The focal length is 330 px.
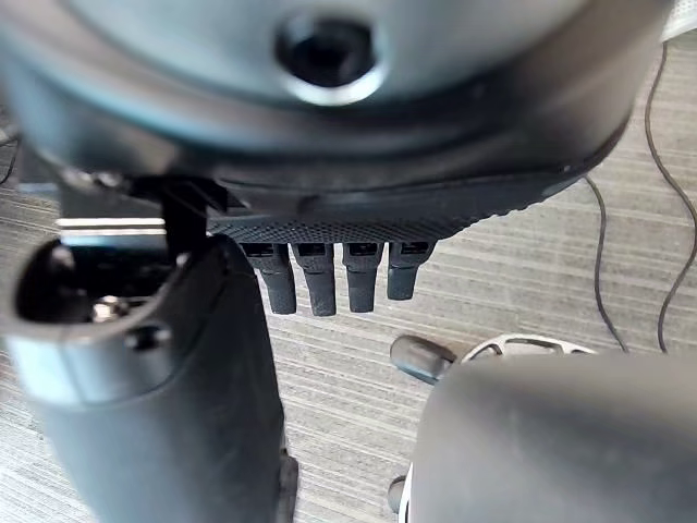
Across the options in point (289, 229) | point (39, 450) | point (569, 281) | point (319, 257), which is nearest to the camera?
point (289, 229)

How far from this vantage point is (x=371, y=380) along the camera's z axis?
667 millimetres

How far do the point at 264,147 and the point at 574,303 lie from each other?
671mm

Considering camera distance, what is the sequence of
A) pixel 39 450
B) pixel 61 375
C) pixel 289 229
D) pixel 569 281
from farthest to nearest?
pixel 39 450
pixel 569 281
pixel 289 229
pixel 61 375

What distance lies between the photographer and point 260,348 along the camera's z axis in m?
0.064

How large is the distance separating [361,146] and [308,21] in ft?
0.060

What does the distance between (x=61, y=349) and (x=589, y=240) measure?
2.376 ft

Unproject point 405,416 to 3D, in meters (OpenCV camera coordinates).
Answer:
(0.116, 0.283, 0.648)

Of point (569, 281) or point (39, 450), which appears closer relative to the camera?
point (569, 281)

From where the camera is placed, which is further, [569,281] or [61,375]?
[569,281]

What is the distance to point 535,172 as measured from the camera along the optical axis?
6.4 cm

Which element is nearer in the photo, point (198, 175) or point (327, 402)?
point (198, 175)

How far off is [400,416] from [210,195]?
0.676 m

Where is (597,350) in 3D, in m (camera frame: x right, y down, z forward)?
(0.429, 0.132, 0.562)

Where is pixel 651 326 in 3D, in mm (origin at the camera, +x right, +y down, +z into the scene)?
(517, 90, 555)

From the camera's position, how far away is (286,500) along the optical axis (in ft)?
0.235

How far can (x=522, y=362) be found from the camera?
61 mm

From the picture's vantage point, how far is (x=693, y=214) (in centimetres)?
56.1

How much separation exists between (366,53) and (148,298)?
0.050 m

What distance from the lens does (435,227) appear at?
8.6cm

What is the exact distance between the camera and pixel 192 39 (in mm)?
40

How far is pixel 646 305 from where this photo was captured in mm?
560

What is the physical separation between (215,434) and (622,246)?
0.732m
